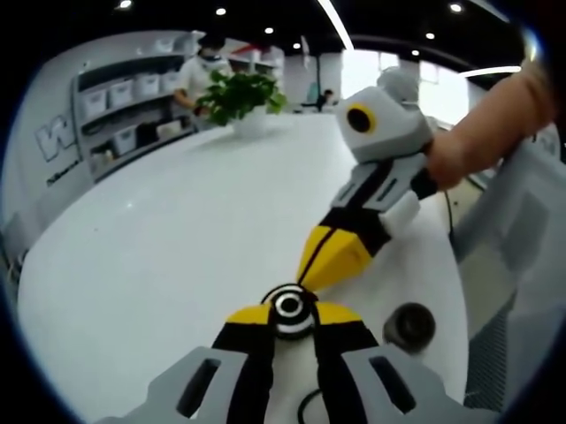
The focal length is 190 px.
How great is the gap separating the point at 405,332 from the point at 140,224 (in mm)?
373

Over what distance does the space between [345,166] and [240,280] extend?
0.321m

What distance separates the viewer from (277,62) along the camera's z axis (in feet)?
10.083

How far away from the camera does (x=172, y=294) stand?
5.84 inches

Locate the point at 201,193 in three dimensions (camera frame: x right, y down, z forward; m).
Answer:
(-0.159, -0.043, 0.314)

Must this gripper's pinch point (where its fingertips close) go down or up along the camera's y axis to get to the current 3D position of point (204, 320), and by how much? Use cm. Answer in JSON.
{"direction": "down", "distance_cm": 2.8}

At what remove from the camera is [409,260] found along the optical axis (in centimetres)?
17.0

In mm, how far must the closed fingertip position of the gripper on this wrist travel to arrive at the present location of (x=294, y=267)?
62

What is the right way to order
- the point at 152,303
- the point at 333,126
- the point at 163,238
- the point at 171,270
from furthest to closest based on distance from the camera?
the point at 333,126 → the point at 163,238 → the point at 171,270 → the point at 152,303

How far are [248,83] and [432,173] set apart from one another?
2.175 feet

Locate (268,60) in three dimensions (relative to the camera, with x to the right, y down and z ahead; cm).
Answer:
(-41.7, -318.6, 282.7)

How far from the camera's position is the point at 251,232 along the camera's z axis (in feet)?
0.726

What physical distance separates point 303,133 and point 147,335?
75.3cm

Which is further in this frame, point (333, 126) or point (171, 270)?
point (333, 126)

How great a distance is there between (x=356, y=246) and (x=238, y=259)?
12.4 cm

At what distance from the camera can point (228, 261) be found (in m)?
0.186

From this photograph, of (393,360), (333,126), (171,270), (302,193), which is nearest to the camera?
(393,360)

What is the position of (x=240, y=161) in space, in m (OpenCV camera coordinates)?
(-0.120, -0.141, 0.448)

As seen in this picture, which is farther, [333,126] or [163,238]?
[333,126]

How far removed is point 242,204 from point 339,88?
16.352ft

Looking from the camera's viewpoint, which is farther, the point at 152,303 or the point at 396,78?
the point at 152,303

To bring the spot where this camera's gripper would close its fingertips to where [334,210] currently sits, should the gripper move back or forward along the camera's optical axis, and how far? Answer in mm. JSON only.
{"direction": "forward", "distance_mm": 40}

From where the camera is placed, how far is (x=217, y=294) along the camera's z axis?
152 millimetres

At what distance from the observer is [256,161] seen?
0.437 m

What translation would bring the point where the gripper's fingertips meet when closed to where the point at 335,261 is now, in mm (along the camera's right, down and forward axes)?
(26, -30, -2)

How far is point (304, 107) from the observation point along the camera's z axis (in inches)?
68.27

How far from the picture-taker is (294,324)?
4.41 inches
